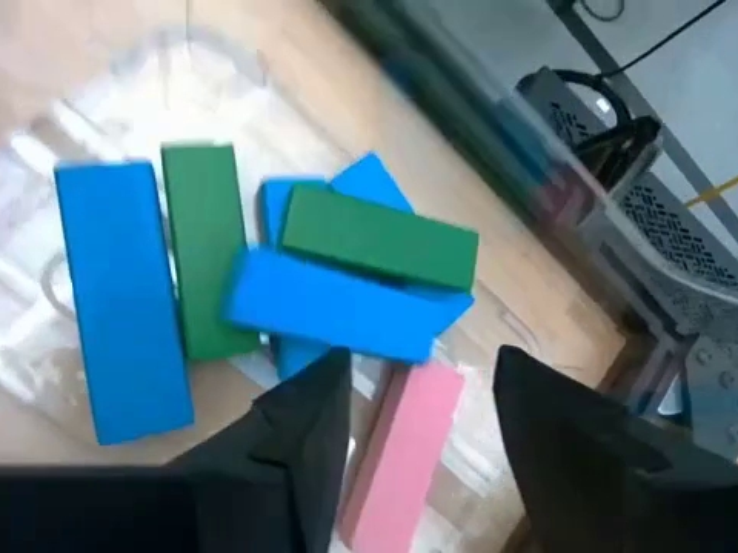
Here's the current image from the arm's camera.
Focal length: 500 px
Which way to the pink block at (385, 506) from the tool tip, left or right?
Left

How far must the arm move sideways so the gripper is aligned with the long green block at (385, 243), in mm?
Left: 10 millimeters

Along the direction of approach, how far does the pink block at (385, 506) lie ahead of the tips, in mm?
50 millimeters

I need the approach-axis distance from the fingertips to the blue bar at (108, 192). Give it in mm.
64 millimeters

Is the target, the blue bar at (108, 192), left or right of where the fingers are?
Left

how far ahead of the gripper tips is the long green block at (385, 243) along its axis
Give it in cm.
7.7 centimeters

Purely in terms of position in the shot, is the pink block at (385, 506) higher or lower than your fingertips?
Lower

